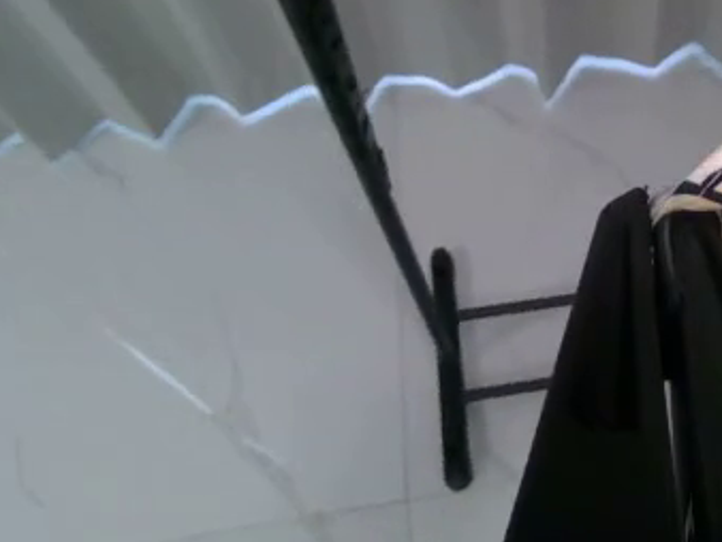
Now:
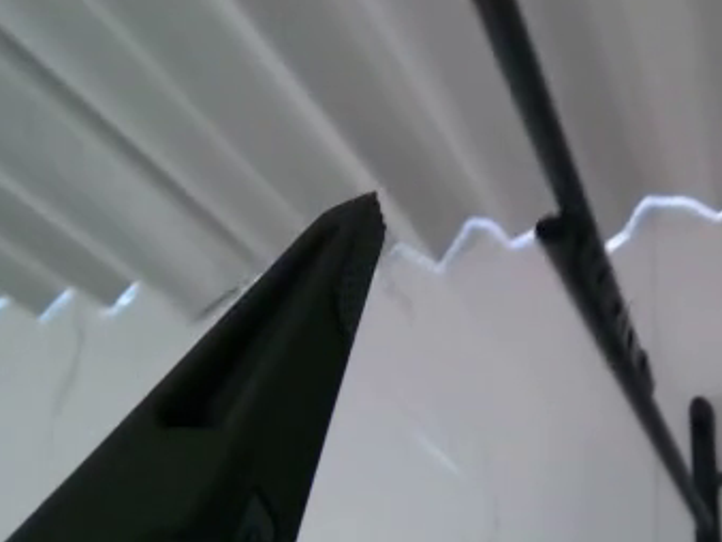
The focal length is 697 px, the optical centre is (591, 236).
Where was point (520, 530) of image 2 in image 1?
[264, 383]
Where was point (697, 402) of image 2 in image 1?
[439, 252]
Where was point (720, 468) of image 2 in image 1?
[460, 306]
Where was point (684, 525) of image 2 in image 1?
[428, 359]
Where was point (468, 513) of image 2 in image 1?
[206, 375]
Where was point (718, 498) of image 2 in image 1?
[459, 331]
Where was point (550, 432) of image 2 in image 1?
[292, 293]
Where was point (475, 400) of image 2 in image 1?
[208, 270]
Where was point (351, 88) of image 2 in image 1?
out of view
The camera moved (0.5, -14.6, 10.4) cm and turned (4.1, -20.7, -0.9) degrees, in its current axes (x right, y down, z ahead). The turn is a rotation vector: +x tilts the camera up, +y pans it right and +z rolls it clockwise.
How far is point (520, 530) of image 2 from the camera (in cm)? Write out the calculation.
In image 1: (264, 383)
Lens distortion: small
With the camera's turn undone = (264, 383) rotated by (-4.1, 20.7, 0.9) degrees = (532, 417)
Shift in y = 417 - 530 = -113 px
Pixels from centre = 417 - 236 = 181 px
Depth = (focal length × move down - pixels from centre × move ahead) / shift = (697 × (-14.6) - 181 × 10.4) / (-113) = (-10176.2 - 1882.4) / (-113) = -12058.6 / (-113) = 106.7 cm
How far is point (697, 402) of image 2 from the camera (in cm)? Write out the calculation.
In image 1: (439, 252)
Lens distortion: small
With the camera's turn undone = (439, 252) rotated by (-4.1, 20.7, 0.9) degrees = (693, 302)
Shift in y = 302 - 402 = -100 px
Pixels from centre = 302 - 236 = 66 px
Depth = (focal length × move down - pixels from centre × move ahead) / shift = (697 × (-14.6) - 66 × 10.4) / (-100) = (-10176.2 - 686.4) / (-100) = -10862.6 / (-100) = 108.6 cm
